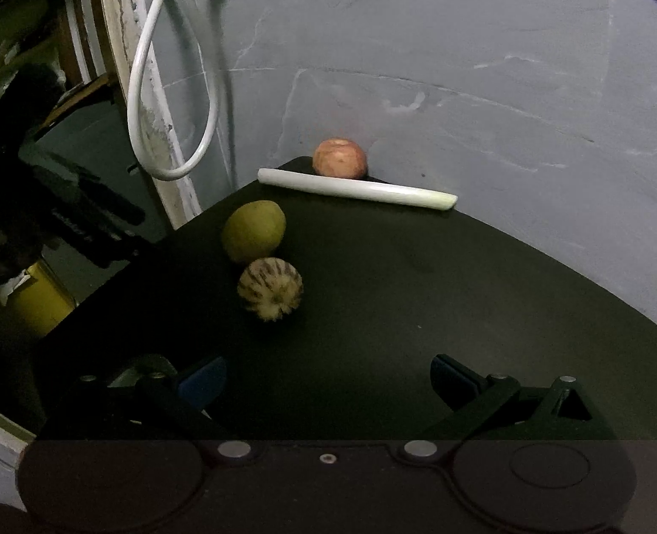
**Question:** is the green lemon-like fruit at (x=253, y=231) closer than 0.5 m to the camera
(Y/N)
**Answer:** Y.

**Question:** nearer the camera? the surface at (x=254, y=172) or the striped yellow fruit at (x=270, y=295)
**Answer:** The striped yellow fruit at (x=270, y=295).

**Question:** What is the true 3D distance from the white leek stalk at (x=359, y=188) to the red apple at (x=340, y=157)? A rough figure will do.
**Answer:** 0.05 m.

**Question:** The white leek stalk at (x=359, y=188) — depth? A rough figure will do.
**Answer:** 0.36 m.

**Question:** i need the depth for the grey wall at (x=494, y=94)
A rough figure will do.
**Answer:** 0.25 m.

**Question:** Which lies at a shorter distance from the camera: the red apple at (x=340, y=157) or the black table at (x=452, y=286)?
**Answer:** The black table.

